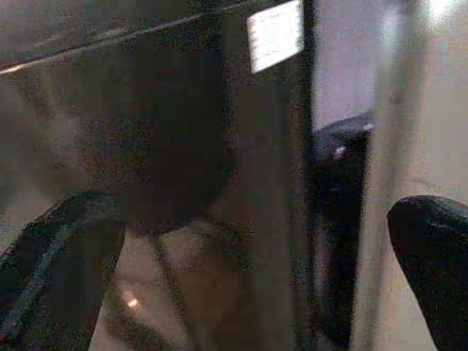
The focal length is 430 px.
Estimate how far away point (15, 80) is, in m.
0.24
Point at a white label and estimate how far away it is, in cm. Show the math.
Position in the image: (274, 35)
Endpoints: (274, 7), (279, 62)
Size in pixels = sqrt((279 - 274)**2 + (62 - 7)**2) = 55 px
Actual size ~ 4.8 cm
Depth = focal length * actual size / size in pixels = 430 * 4.8 / 55 = 37.5 cm
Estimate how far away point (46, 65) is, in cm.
25.1
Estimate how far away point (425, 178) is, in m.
0.35
